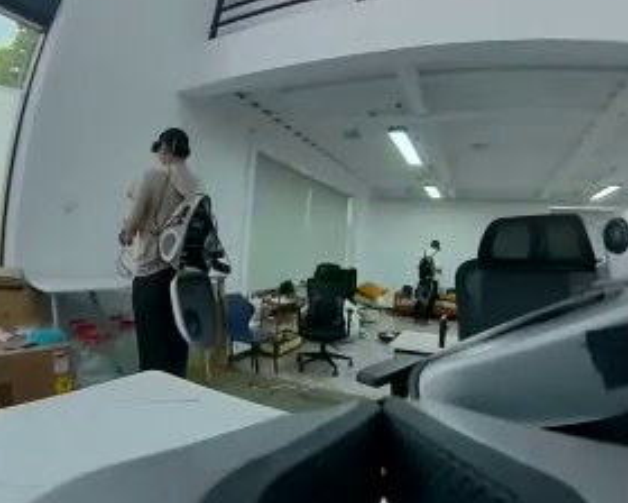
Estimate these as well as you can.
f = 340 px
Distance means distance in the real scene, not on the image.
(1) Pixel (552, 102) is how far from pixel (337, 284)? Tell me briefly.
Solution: The distance of pixel (337, 284) from pixel (552, 102) is about 2.87 meters.
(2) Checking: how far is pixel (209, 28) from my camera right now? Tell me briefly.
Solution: From the lens, pixel (209, 28) is about 2.85 meters away.
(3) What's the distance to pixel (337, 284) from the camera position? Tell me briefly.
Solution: Pixel (337, 284) lies at roughly 3.77 meters from the camera.
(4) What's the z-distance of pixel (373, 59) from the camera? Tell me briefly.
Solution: Looking through the camera, pixel (373, 59) is about 1.99 meters away.
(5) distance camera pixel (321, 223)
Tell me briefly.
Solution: The distance from the camera to pixel (321, 223) is 5.14 meters.
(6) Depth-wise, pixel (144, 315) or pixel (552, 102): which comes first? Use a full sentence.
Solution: Of pixel (144, 315) and pixel (552, 102), the camera is closer to pixel (144, 315).
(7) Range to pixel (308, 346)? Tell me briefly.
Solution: The camera depth at pixel (308, 346) is 4.05 meters.
